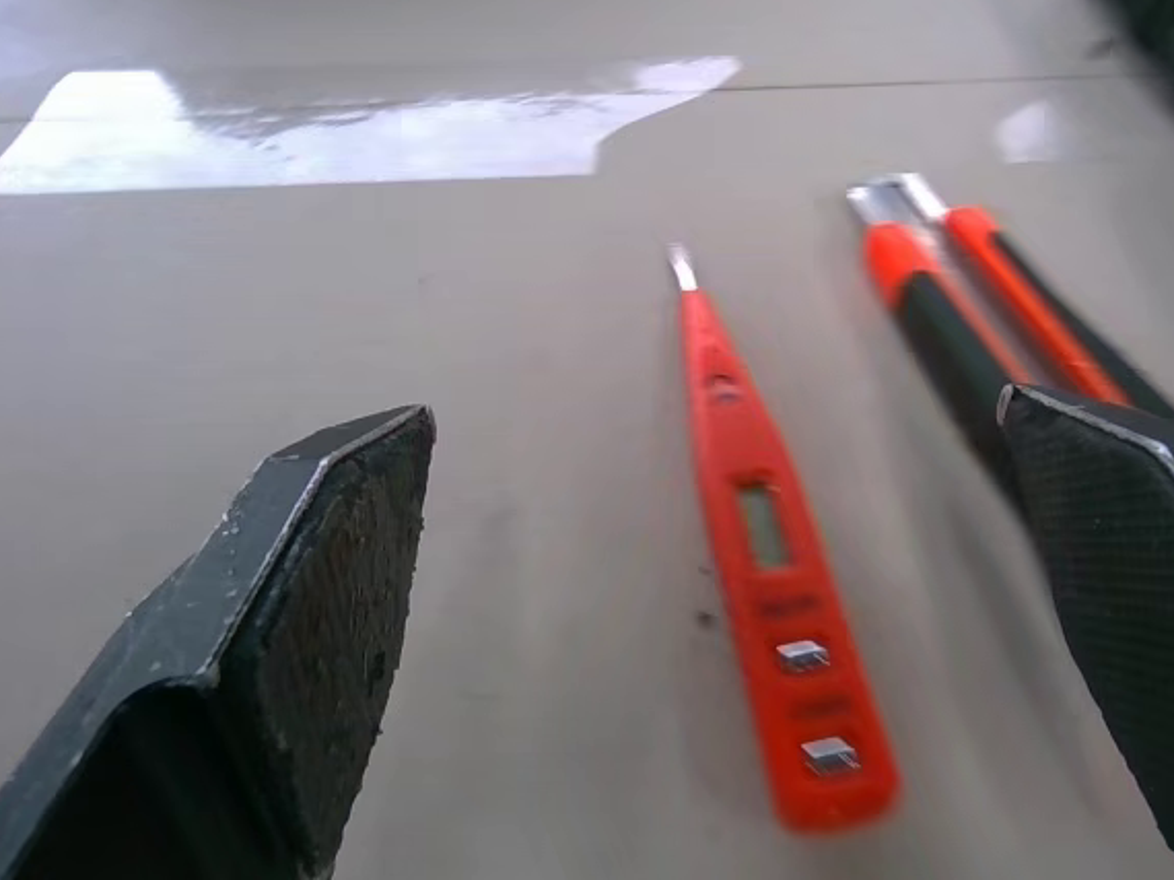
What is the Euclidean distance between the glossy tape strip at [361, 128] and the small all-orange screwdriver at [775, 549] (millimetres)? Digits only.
157
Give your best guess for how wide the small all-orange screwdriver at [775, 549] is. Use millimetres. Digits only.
16
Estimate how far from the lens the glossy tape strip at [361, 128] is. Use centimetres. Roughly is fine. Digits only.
21
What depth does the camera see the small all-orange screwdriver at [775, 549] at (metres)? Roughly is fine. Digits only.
0.12
